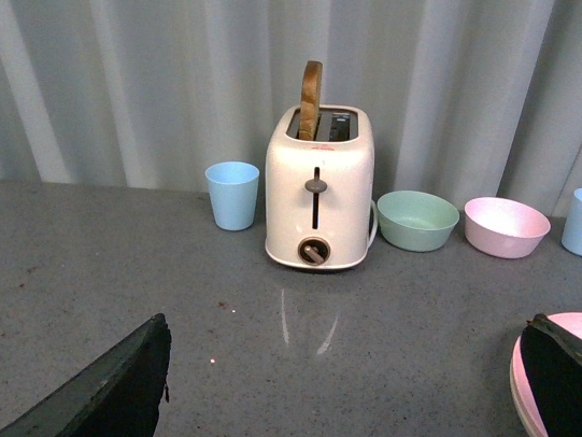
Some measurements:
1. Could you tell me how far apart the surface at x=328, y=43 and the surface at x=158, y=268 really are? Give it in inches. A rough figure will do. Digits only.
16
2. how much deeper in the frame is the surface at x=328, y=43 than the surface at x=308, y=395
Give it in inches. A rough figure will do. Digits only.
10
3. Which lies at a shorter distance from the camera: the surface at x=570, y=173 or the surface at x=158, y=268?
surface at x=158, y=268
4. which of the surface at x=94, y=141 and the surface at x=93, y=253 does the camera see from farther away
surface at x=94, y=141
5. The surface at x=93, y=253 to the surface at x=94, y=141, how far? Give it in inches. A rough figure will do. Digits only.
10
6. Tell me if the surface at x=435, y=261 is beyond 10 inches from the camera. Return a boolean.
true
